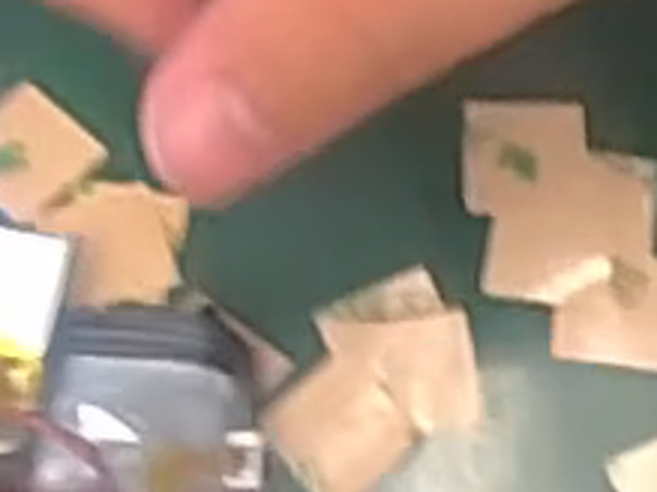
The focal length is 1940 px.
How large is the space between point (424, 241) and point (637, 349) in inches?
1.17

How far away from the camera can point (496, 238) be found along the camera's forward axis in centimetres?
24.3

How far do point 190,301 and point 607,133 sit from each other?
0.057 m

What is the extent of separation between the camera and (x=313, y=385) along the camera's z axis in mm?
234

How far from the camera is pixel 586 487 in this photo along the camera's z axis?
0.229 metres

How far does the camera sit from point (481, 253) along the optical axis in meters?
0.242

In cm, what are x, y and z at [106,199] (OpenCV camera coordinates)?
(-2.8, -0.6, 24.5)

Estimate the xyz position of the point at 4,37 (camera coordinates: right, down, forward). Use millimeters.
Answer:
(-43, -28, 258)

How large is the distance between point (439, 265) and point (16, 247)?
0.053 metres

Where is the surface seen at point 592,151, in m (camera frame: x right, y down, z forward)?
(0.034, -0.012, 0.246)

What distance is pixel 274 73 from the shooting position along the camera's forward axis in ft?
0.646

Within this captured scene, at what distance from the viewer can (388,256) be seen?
24.2 cm

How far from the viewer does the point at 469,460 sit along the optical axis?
0.231 metres

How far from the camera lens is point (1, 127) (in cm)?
24.9

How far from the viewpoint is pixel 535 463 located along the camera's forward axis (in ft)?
0.755
